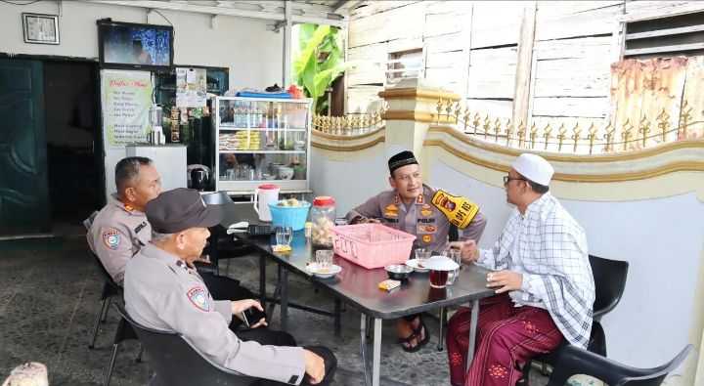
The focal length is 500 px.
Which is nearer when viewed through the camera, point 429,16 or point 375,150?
point 375,150

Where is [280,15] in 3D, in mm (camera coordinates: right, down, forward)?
(-920, -2277, 6441)

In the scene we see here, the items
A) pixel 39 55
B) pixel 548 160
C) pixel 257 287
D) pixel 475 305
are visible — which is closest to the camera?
pixel 475 305

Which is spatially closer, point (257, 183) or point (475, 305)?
point (475, 305)

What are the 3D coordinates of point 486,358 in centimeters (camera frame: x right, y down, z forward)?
(63, 77, 234)

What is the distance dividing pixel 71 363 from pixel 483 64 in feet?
16.1

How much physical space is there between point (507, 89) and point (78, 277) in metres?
4.85

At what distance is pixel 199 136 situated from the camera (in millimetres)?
6566

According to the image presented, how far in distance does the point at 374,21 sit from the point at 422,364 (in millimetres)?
5526

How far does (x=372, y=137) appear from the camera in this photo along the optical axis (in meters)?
4.99

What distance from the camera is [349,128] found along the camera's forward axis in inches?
223

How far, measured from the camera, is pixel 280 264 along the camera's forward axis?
105 inches

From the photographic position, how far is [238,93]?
5.93 metres

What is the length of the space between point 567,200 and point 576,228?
2.38ft

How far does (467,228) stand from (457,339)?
67 cm

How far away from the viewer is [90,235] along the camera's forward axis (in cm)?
284

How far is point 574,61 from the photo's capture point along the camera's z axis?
16.0 ft

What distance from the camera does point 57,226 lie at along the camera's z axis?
7.12 meters

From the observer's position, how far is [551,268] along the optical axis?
95.1 inches

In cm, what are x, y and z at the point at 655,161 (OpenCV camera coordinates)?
(160, -17, 266)

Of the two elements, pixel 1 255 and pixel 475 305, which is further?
pixel 1 255

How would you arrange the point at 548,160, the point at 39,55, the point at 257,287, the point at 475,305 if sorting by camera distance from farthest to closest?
the point at 39,55
the point at 257,287
the point at 548,160
the point at 475,305

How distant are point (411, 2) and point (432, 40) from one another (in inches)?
28.0
